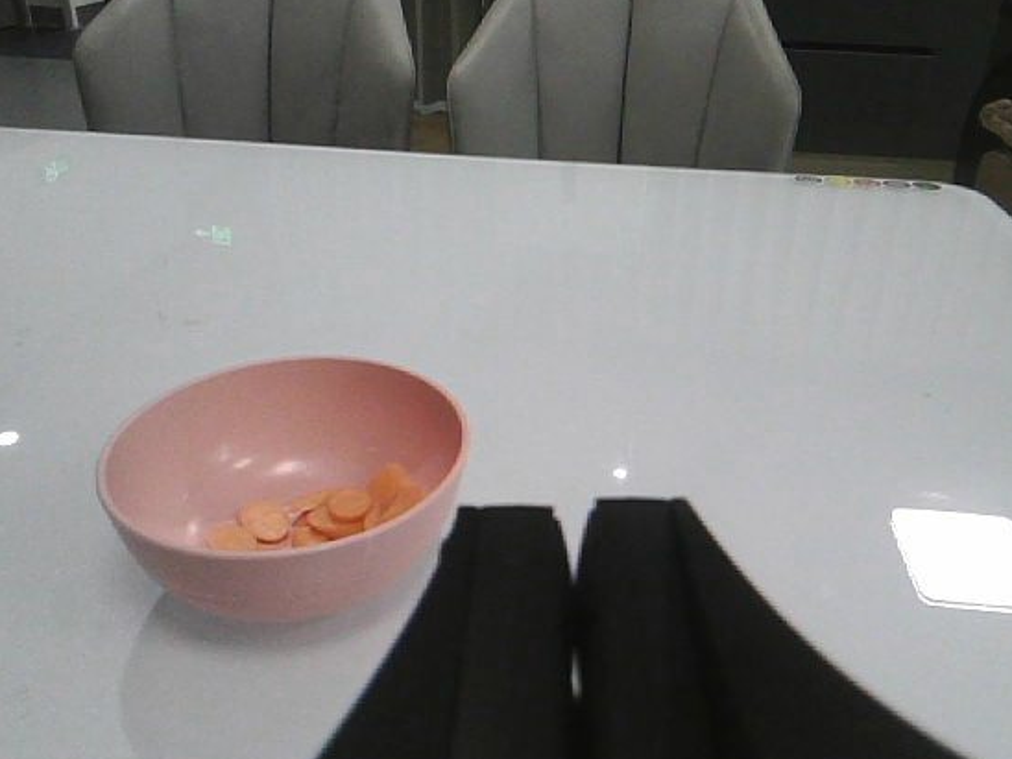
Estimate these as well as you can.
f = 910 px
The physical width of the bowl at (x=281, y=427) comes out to 4.8 inches.
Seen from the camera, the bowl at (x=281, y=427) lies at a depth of 16.1 inches.
